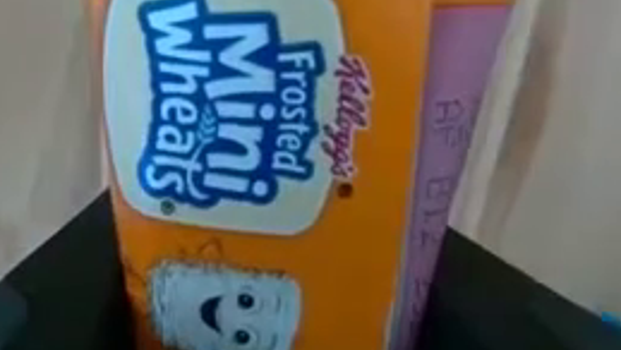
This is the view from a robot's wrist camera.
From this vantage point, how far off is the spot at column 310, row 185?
The camera sees the spot at column 310, row 185 at a depth of 6.5 centimetres.
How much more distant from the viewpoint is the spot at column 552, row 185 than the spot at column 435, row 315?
Taking the spot at column 435, row 315 as the reference, the spot at column 552, row 185 is farther away by 26.6 centimetres.
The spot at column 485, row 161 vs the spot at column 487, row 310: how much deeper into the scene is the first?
The spot at column 485, row 161 sits deeper in the scene than the spot at column 487, row 310, by 25.7 centimetres.
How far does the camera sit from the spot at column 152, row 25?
The spot at column 152, row 25 appears at a camera distance of 6.0 centimetres.
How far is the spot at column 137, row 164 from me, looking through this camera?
The spot at column 137, row 164 lies at roughly 6.5 centimetres from the camera.
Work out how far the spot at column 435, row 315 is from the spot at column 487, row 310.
Going straight from the spot at column 435, row 315 to the spot at column 487, row 310 covers 0.6 centimetres.
